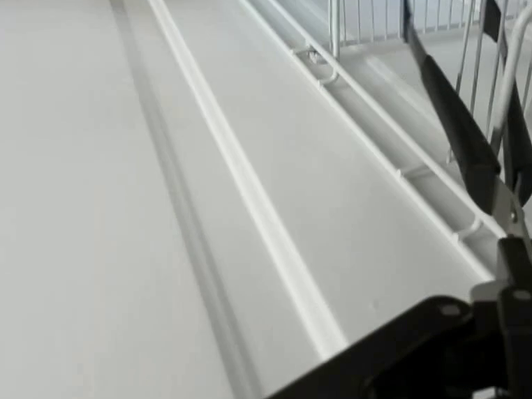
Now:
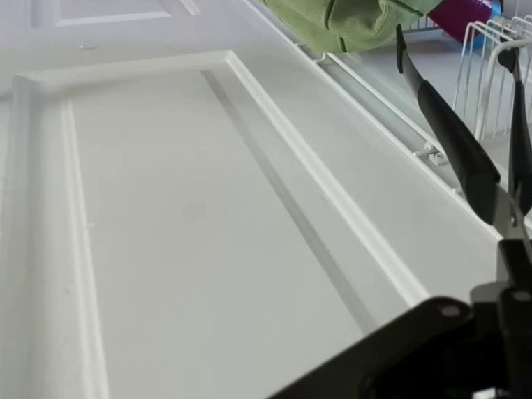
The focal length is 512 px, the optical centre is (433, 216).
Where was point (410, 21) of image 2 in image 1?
out of view
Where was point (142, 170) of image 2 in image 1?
[4, 67]
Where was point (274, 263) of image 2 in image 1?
[105, 147]
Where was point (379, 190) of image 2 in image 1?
[244, 84]
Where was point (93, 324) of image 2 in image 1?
out of view
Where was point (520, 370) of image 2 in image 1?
on the gripper
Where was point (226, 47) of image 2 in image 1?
out of view
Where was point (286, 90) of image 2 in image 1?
out of view
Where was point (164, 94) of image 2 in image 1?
[58, 3]
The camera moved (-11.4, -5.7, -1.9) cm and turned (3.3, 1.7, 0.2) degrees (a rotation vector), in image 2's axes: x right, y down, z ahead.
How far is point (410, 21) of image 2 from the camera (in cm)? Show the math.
Match in image 1: out of view, so can't triangulate
Depth by eye ≈ 57.2 cm
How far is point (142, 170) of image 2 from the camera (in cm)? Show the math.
Match in image 1: (4, 67)
Lens distortion: small
Corrected for the turn = (4, 67) rotated by (-3.3, -1.7, -0.2) degrees = (-16, 97)
Shift in x = -16 − 142 = -158 px
Pixels from centre = -16 − 433 = -449 px
Depth = (focal length × move right − pixels from centre × move ahead) / shift = (512 × (-11.4) − (-449) × (-1.9)) / (-158) = (-5836.8 − 853.1) / (-158) = -6689.9 / (-158) = 42.3 cm
